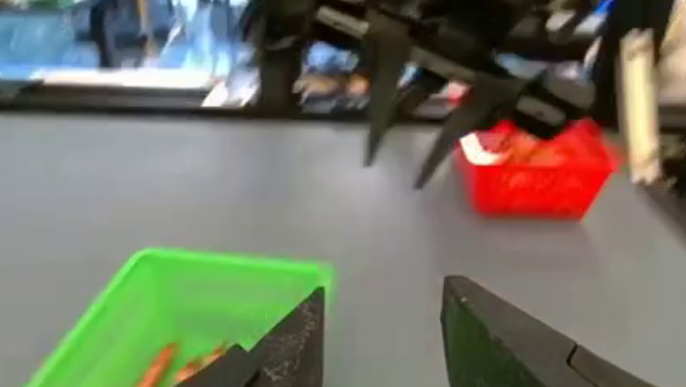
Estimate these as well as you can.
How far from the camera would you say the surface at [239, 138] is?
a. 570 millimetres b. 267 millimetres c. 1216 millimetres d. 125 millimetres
a
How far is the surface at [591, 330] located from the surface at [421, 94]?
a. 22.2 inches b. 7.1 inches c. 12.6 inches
c
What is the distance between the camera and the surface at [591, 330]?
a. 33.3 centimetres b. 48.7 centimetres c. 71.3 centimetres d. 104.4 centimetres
a
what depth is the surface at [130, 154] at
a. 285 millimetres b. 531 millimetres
b
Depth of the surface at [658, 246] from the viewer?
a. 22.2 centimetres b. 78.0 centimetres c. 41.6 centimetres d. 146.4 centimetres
c
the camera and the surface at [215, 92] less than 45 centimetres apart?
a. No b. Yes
a
